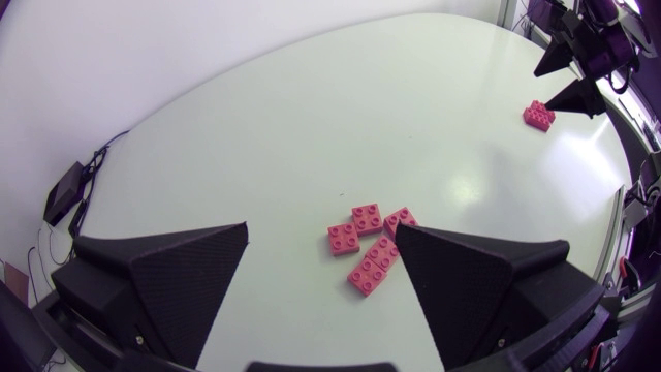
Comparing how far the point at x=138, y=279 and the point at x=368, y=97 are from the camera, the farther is the point at x=368, y=97.
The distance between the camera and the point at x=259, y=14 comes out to 50.8 cm.
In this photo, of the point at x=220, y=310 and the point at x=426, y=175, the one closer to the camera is the point at x=220, y=310.
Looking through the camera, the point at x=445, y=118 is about 36.2 cm away.
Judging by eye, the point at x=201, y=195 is 34.1 cm from the camera.
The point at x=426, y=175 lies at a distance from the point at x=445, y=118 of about 13.3 cm.
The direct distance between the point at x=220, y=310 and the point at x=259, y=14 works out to 64.0 cm.
